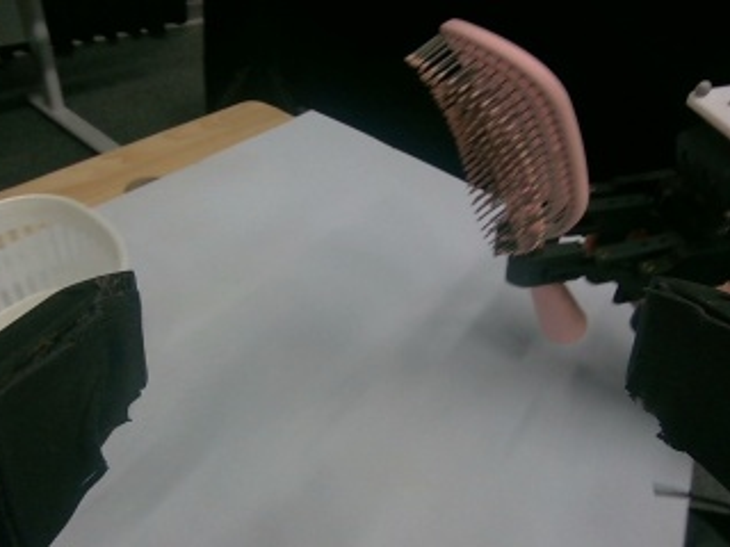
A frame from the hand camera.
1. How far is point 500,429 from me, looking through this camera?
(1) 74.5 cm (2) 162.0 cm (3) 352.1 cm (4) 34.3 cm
4
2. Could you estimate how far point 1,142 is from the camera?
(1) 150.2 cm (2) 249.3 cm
1
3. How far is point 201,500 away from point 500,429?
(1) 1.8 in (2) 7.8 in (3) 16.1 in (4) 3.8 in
2
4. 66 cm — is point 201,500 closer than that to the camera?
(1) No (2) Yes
2
